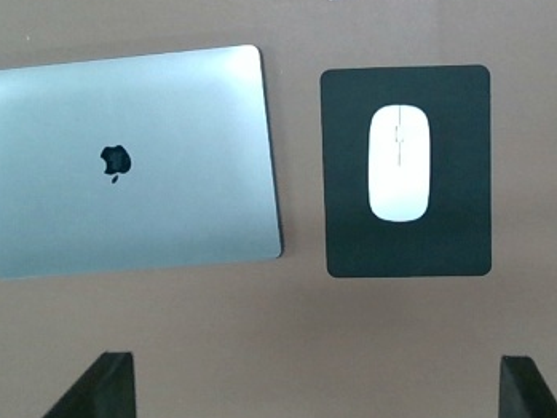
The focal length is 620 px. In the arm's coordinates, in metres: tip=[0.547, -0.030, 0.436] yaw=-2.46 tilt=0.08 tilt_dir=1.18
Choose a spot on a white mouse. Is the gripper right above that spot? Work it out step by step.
White mouse: pixel (401, 130)
Going straight down, the gripper lands at: (378, 142)
Offset right in the image ≈ 0.021 m
Offset up in the image ≈ 0.012 m
Image right, in the arm's axes = (cos(yaw), sin(yaw)) = (cos(-2.46), sin(-2.46)) = (-0.777, -0.630)
Image up, in the arm's axes = (-sin(yaw), cos(yaw)) = (0.630, -0.777)
Move = offset right × image right + offset up × image up = 0.021 × (-0.777, -0.630) + 0.012 × (0.630, -0.777) = (-0.009, -0.023) m
New position = tip + move = (0.547, -0.030) + (-0.009, -0.023) = (0.538, -0.053) m
Distance to move = √((-0.009)² + (-0.023)²) = 0.025 m
Lined up (within 0.02 m)? 0.025 ≥ 0.02, so no
